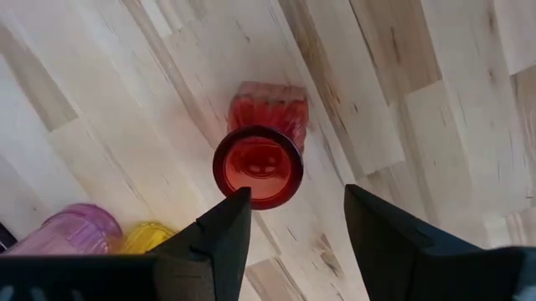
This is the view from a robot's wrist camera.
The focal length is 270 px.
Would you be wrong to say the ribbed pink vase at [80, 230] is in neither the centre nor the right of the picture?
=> no
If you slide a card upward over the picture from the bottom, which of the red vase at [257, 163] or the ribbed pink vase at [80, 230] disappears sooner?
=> the ribbed pink vase
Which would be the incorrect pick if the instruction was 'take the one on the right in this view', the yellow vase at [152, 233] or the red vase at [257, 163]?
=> the yellow vase
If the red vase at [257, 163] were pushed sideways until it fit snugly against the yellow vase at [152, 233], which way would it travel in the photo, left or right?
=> left
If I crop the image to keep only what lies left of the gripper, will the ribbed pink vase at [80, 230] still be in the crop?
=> yes
